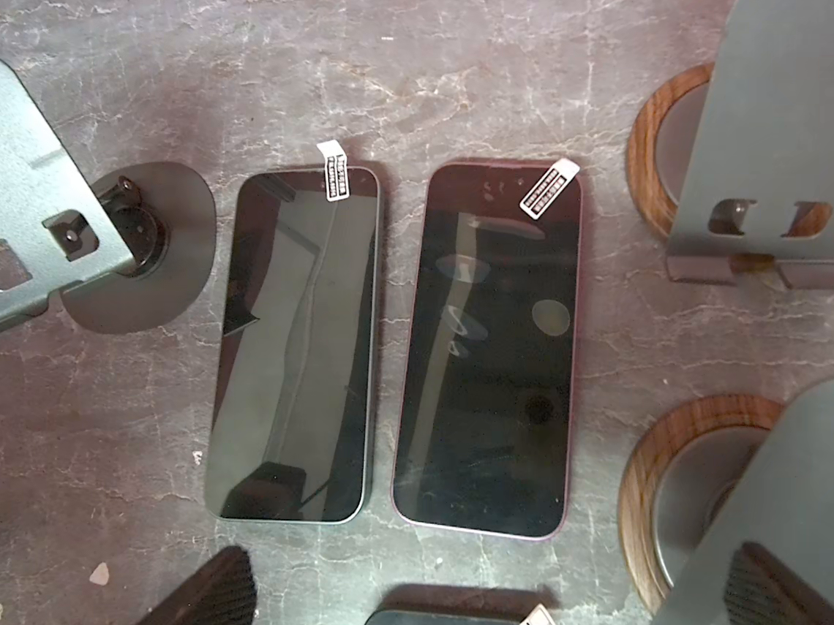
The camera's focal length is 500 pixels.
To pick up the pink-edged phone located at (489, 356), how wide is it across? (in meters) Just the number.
0.069

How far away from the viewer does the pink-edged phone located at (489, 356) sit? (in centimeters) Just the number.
20.7

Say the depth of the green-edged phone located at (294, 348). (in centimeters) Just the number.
22.0

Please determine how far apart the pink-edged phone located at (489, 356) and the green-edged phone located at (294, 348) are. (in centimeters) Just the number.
8.7

